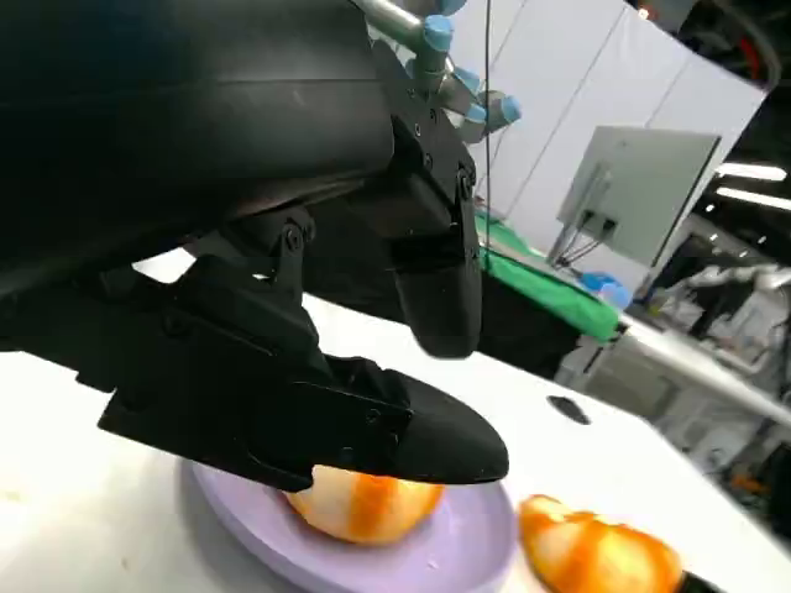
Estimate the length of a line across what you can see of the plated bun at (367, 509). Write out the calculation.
Actual size ≈ 7.4 cm
Edge pixels: (285, 496), (426, 519)
Apparent size = √((426 − 285)² + (519 − 496)²) = 143 px
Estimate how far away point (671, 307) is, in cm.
229.9
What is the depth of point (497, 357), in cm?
95.7
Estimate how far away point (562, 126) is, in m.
2.114
